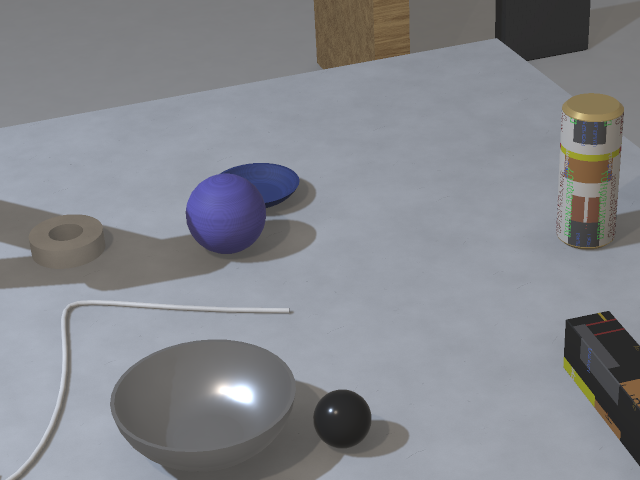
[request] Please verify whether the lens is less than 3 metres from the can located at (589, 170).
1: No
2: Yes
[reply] 2
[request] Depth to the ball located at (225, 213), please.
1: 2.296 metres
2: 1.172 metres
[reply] 2
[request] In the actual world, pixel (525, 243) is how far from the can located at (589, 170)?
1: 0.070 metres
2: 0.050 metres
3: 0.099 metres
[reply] 3
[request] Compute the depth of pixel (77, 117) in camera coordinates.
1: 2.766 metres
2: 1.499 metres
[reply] 2
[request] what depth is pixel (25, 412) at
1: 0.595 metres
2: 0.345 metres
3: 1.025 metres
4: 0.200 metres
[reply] 3
